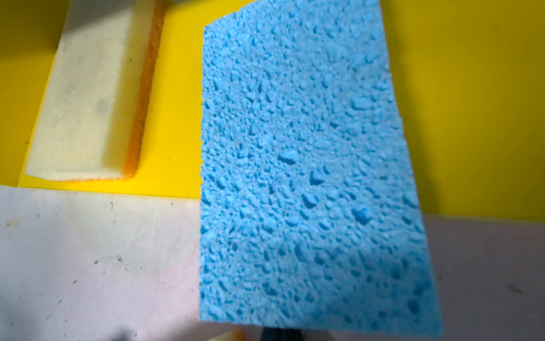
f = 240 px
Distance of the blue sponge at (x=304, y=164) from the lens (inches)? Return JSON.
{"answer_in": 3.1}

Report the depth value at the point at (x=52, y=240). (in inches) Return JSON.
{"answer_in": 7.1}

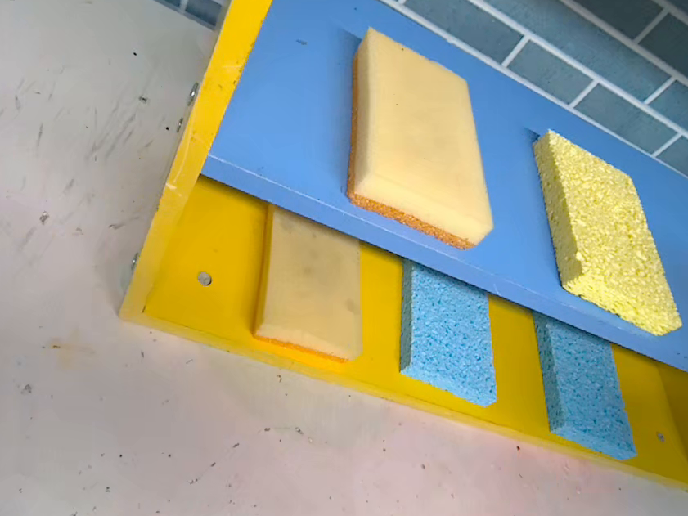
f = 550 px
Distance of the point at (x=543, y=395) from the lens (inches)? Return JSON.
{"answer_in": 17.9}

Report the depth value at the point at (x=686, y=390). (in inches) Return JSON.
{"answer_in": 20.6}

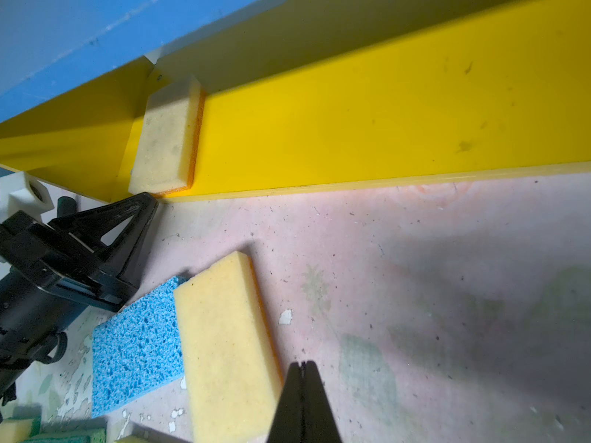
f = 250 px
Distance of the point at (x=315, y=202) from the lens (inches)? Return JSON.
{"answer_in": 8.0}

Report the depth value at the point at (x=417, y=194). (in inches) Return JSON.
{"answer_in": 6.7}

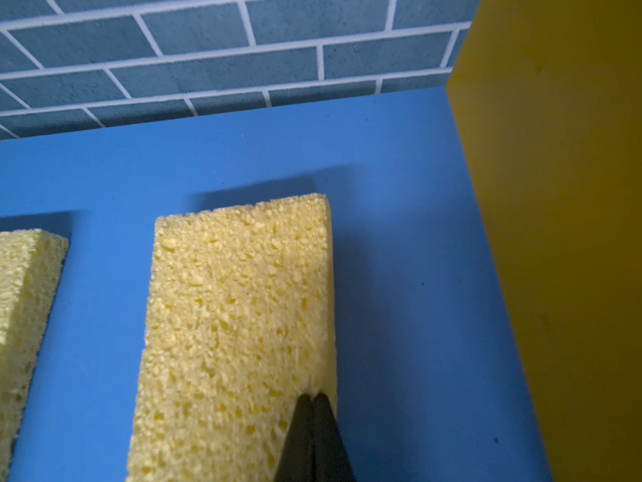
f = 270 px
Distance of the yellow sponge at (x=235, y=317) from the lens (inches)? Return JSON.
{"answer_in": 3.7}

Report the depth value at the point at (x=491, y=338). (in inches) Return JSON.
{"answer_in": 4.5}

